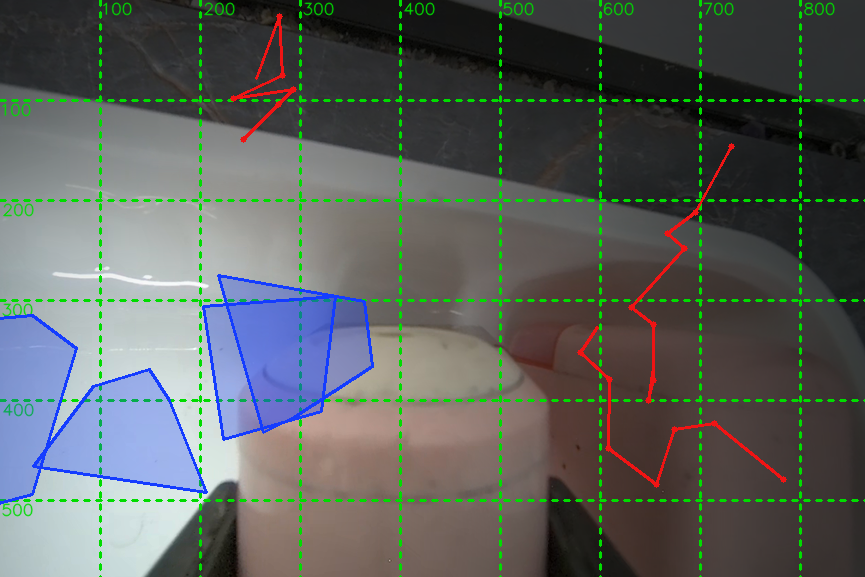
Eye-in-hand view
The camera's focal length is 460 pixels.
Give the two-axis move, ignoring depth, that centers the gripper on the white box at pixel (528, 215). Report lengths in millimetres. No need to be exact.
Move 30 mm right and 47 mm up to align with the white box at pixel (528, 215).

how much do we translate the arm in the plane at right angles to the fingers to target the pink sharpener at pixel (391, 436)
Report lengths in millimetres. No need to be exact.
0 mm right and 36 mm up should do it.

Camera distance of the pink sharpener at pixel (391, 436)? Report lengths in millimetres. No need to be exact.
Somewhere near 65 mm.

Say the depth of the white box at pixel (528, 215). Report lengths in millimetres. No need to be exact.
It's roughly 102 mm from the lens.

